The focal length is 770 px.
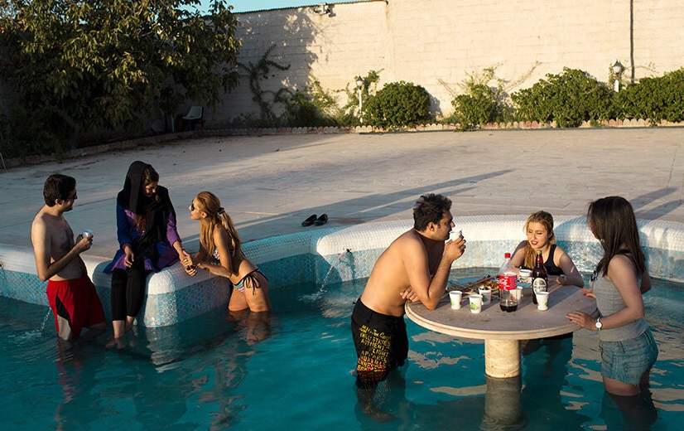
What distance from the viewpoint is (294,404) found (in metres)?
4.95

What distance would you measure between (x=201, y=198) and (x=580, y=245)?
12.0 ft

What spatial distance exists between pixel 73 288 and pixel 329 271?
2.52 metres

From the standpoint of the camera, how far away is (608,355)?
165 inches

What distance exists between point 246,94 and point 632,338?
19.8 m

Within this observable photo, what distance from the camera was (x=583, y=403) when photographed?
4.72 m

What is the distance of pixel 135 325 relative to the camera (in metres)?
6.39

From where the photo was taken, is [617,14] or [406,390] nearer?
[406,390]

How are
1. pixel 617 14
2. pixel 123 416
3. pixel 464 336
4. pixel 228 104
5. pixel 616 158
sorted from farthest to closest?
pixel 228 104, pixel 617 14, pixel 616 158, pixel 123 416, pixel 464 336

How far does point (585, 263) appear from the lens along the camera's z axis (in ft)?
24.2

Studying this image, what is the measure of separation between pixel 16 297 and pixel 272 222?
284cm

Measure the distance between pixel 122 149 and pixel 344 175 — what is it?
8996mm

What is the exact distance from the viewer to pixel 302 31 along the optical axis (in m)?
21.9

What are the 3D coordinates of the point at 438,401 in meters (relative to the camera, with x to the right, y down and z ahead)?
(0.61, 1.18, 4.85)

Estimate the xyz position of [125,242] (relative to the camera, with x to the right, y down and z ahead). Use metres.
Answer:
(-1.74, 0.22, 6.15)

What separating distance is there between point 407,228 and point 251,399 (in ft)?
10.1

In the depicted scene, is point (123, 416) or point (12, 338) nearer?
point (123, 416)

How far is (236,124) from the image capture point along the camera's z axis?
23078 millimetres

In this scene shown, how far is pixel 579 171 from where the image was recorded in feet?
37.3

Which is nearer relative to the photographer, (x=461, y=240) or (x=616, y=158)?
(x=461, y=240)

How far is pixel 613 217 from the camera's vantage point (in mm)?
3799

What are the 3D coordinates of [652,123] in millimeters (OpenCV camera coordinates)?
(7047, -2098, 17406)

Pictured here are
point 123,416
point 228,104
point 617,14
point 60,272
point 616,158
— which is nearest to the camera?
point 123,416
